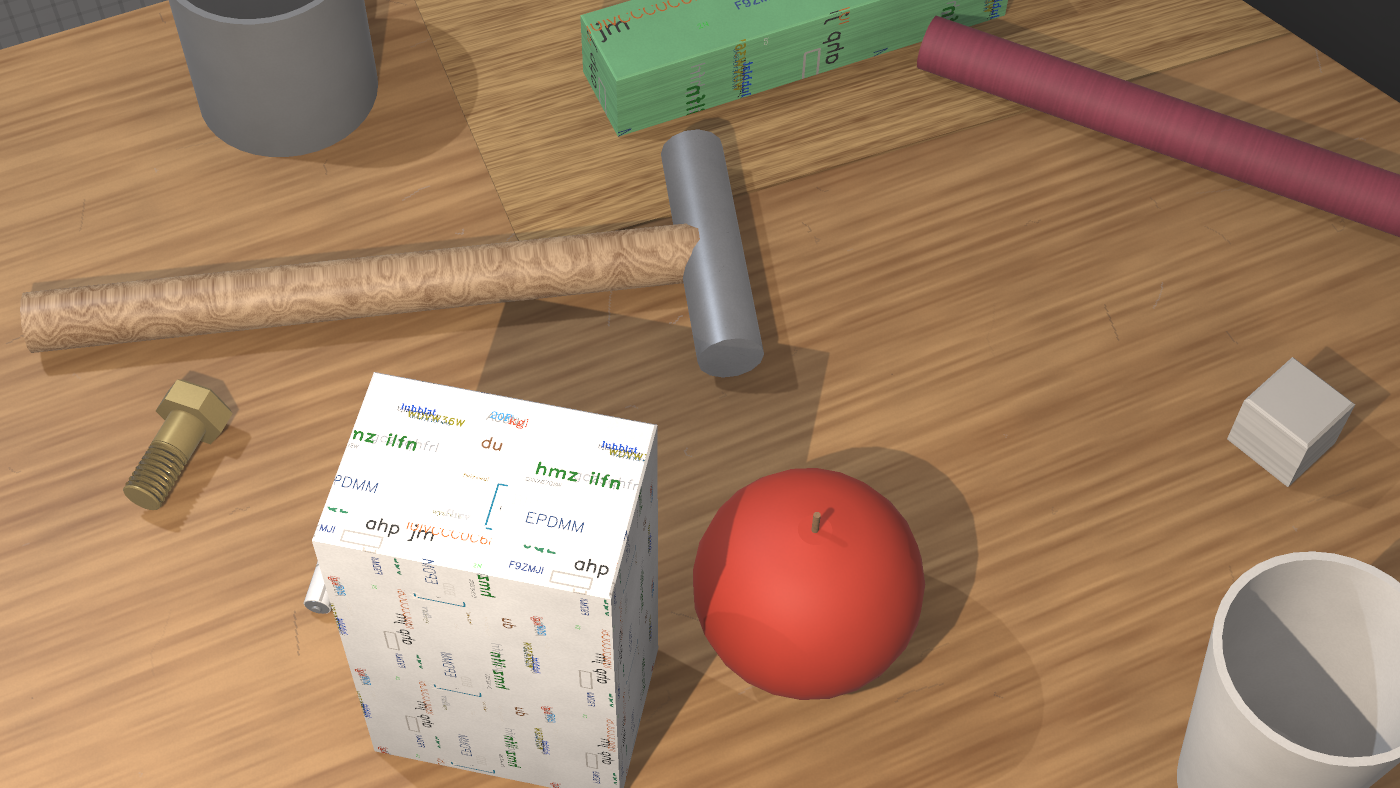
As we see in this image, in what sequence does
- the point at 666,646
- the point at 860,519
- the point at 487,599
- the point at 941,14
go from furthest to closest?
1. the point at 941,14
2. the point at 666,646
3. the point at 860,519
4. the point at 487,599

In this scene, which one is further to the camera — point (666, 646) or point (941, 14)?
point (941, 14)

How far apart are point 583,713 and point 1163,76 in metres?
0.435

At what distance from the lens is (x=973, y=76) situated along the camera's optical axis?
2.869ft

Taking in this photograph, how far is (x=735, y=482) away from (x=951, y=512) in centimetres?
8.5

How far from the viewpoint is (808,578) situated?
668mm

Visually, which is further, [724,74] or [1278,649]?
[724,74]

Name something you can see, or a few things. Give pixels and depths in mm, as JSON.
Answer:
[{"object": "cube", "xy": [1290, 421], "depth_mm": 759}, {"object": "box", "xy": [496, 580], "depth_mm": 578}]

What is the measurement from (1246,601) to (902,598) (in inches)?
4.51

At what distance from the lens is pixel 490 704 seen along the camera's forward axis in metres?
0.653

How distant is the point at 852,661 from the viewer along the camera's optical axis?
677mm

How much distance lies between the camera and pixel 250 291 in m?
0.791

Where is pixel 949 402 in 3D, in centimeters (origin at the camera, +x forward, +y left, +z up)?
(79.8, -10.1, -0.3)

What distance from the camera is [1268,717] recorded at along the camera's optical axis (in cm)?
71.3

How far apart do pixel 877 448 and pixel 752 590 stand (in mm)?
132

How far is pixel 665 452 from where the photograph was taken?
0.782m

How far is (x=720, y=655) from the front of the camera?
696mm

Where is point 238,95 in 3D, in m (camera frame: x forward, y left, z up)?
(0.833, 0.195, 0.126)
